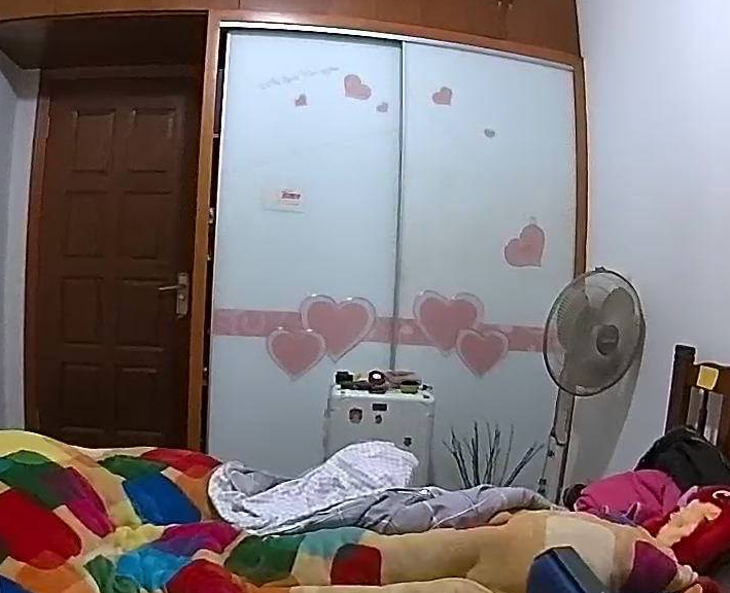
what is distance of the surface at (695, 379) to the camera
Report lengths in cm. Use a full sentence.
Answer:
In camera coordinates, the surface at (695, 379) has a depth of 167.9 centimetres.
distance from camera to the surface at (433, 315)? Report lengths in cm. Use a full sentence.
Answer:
The camera is separated from the surface at (433, 315) by 245.6 centimetres.
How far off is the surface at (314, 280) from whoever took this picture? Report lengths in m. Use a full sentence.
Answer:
The distance between the lens and the surface at (314, 280) is 2.391 metres.
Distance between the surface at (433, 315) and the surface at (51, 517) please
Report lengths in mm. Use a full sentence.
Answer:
From the surface at (433, 315) to the surface at (51, 517) it is 1784 millimetres.
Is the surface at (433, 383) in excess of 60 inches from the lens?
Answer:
yes
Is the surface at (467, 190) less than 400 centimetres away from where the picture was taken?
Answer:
yes
